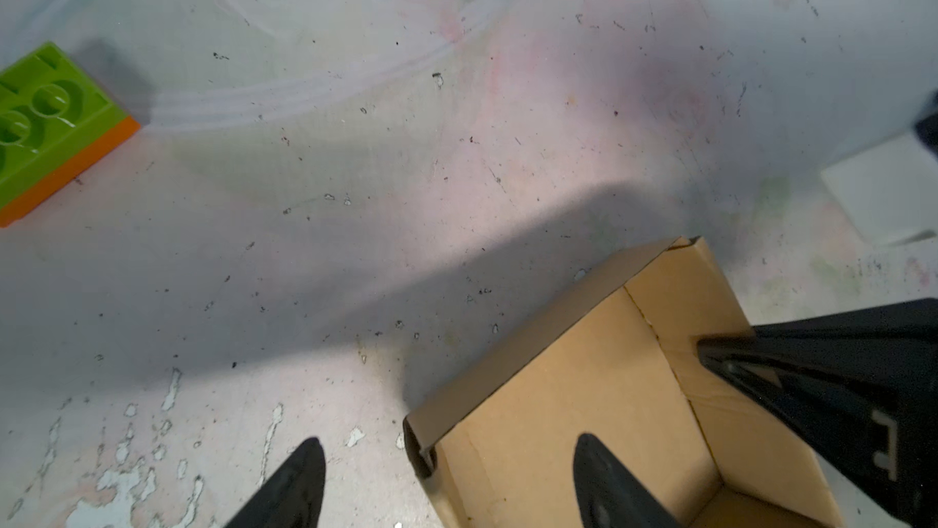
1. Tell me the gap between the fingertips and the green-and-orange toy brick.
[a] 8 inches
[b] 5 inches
a
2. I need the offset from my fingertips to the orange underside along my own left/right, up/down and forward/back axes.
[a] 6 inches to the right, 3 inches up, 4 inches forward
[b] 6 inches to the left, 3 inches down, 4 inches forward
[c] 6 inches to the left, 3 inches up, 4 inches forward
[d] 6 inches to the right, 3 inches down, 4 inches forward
c
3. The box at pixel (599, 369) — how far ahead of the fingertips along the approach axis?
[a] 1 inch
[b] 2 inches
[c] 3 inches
c
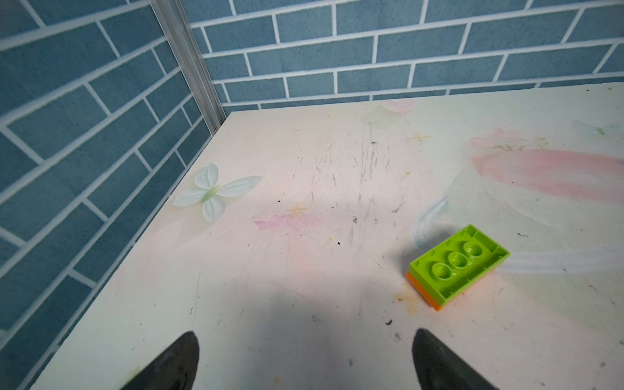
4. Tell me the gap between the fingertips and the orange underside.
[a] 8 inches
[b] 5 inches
b
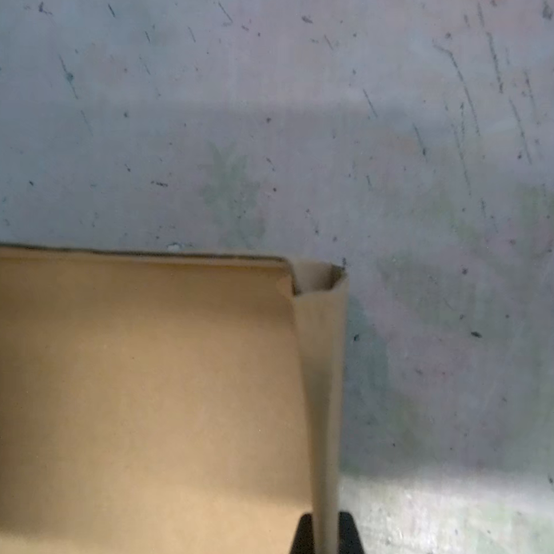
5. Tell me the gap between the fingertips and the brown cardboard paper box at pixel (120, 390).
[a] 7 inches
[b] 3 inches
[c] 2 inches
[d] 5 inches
b
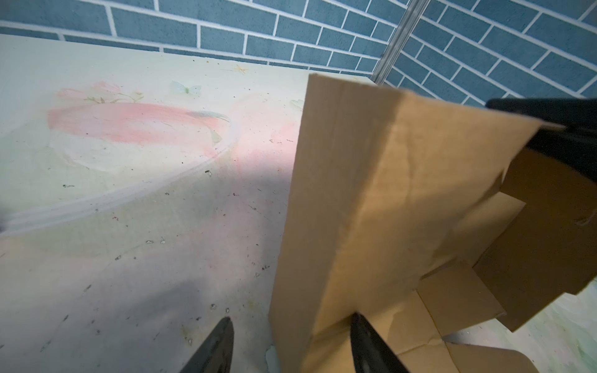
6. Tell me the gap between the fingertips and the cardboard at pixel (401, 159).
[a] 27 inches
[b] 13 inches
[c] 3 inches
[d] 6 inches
c
